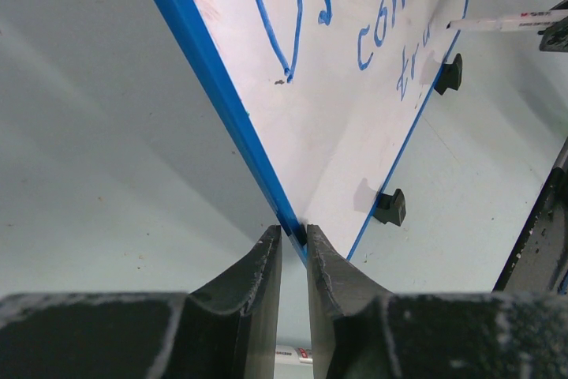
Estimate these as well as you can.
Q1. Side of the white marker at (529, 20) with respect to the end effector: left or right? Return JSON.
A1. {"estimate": "right"}

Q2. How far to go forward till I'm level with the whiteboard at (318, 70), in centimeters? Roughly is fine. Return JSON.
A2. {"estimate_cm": 3}

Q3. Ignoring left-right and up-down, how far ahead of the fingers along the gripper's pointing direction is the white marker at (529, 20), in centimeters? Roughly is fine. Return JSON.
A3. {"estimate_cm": 13}

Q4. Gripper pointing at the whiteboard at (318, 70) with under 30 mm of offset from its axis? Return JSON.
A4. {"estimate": false}

